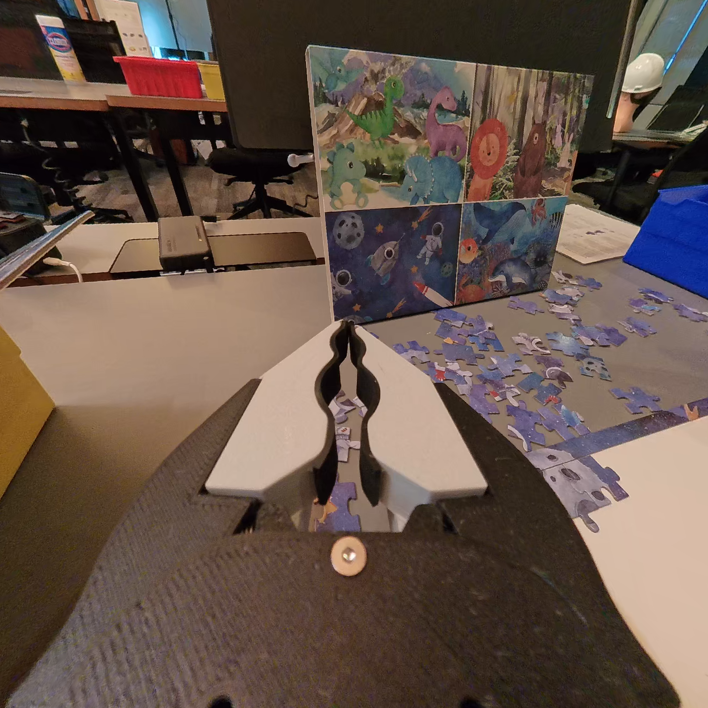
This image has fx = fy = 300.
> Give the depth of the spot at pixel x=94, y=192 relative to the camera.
It's roughly 96.9 inches from the lens.
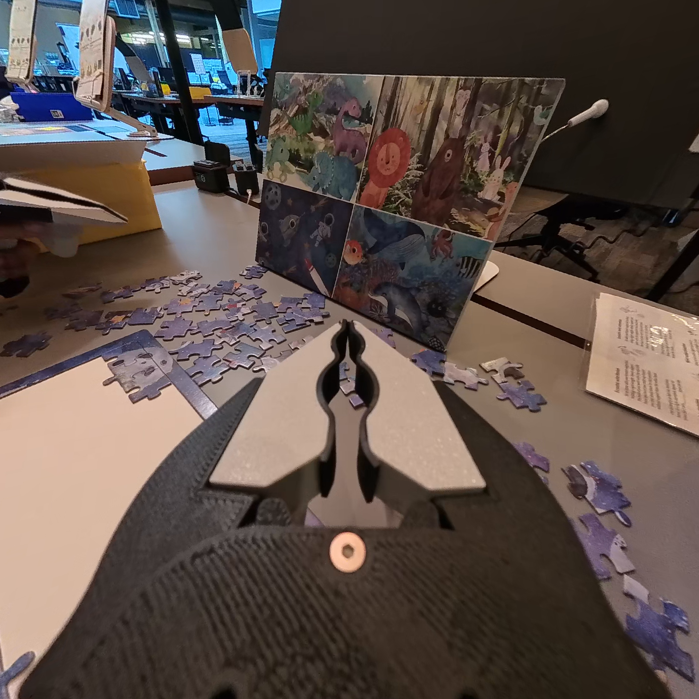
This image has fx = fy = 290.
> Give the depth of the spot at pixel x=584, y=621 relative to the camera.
It's roughly 1.8 inches from the lens.
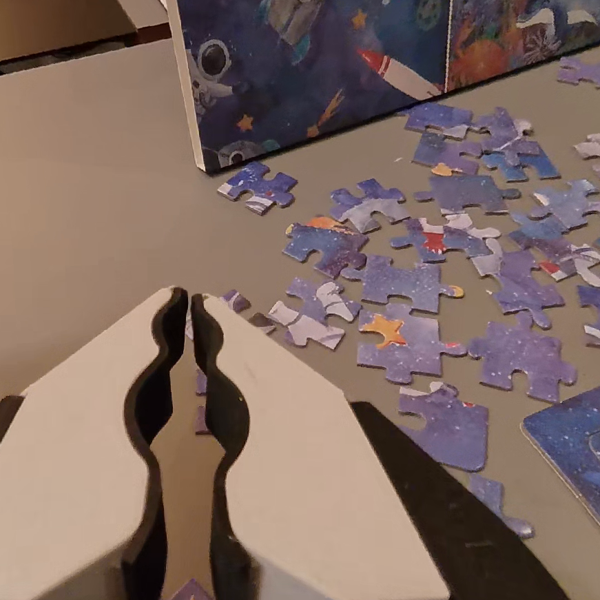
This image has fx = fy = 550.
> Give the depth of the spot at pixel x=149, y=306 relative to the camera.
It's roughly 4.7 inches from the lens.
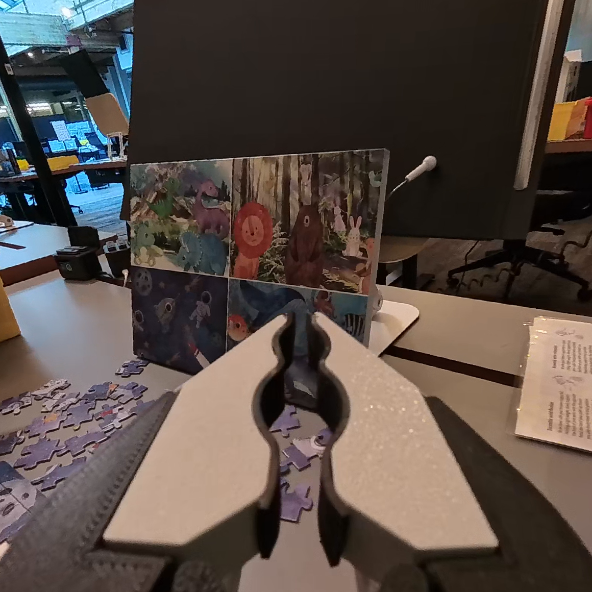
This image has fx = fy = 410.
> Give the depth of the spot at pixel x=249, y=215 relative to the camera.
It's roughly 15.7 inches from the lens.
